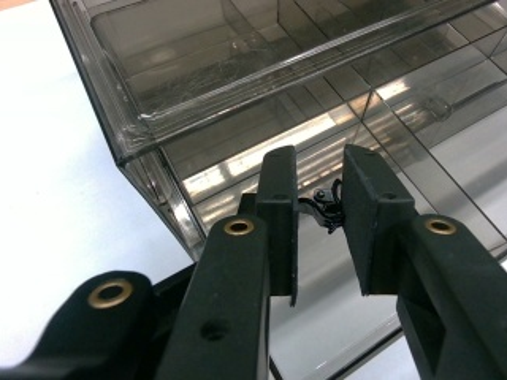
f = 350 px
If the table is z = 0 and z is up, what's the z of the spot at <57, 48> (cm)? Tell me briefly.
It's 0.0 cm up.
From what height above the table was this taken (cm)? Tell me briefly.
It's 18.1 cm up.
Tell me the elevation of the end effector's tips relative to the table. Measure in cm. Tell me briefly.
The drop is 8.2 cm.
